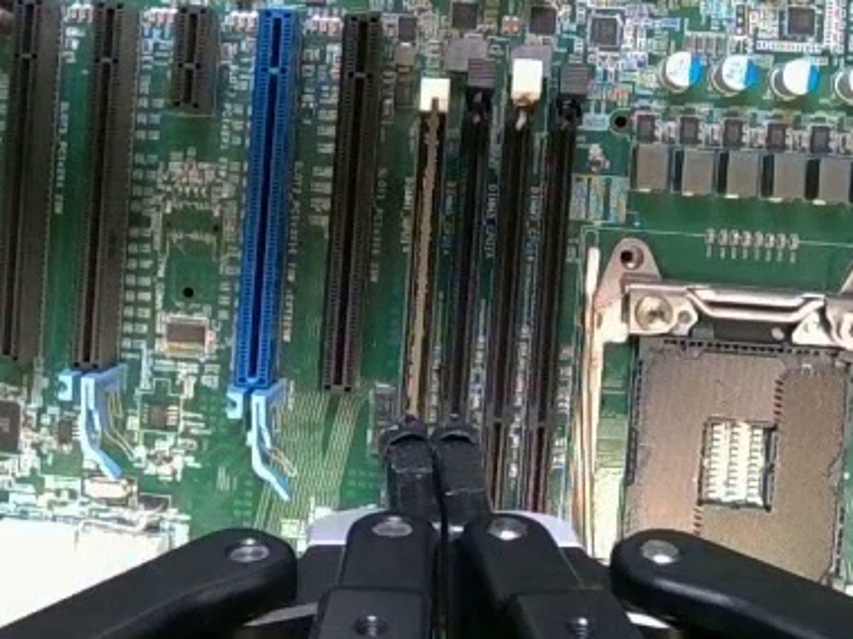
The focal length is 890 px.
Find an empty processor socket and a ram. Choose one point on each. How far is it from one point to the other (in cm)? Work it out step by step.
Empty processor socket: at (743, 435), depth ≈ 20.8 cm
Ram: at (426, 266), depth ≈ 20.4 cm
Gap in the image plane ≈ 8.6 cm
Depth gap = 20.8 − 20.4 = 0.4 cm
Total distance = √(gap in the image plane² + depth gap²) = √(8.6² + 0.4²) = 8.6 cm
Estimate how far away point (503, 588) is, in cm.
9.7
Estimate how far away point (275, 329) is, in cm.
21.6
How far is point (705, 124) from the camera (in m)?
0.210
